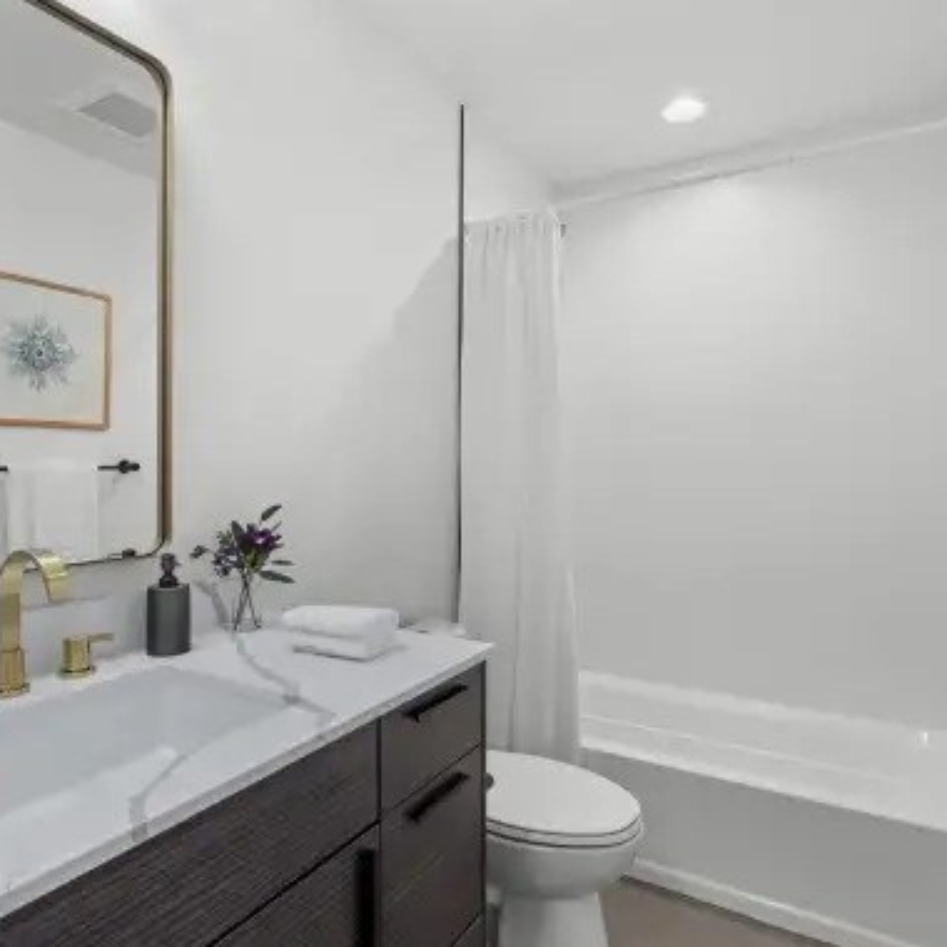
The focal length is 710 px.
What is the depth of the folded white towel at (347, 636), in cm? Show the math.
Edge pixels: (281, 624), (397, 633)
Actual span ~ 21.6 cm
Apparent span = sqrt((397 - 281)**2 + (633 - 624)**2) = 116 px
Distance from the camera = focal length * actual span / apparent span = 710 * 21.6 / 116 = 132.2 cm
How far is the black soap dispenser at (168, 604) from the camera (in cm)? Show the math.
Edge pixels: (168, 552), (167, 657)
Actual span ~ 19.2 cm
Apparent span = sqrt((168 - 167)**2 + (657 - 552)**2) = 105 px
Distance from the camera = focal length * actual span / apparent span = 710 * 19.2 / 105 = 129.8 cm
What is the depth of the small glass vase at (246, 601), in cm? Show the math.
Edge pixels: (242, 573), (242, 629)
Actual span ~ 12.0 cm
Apparent span = 629 - 573 = 56 px
Distance from the camera = focal length * actual span / apparent span = 710 * 12.0 / 56 = 152.1 cm
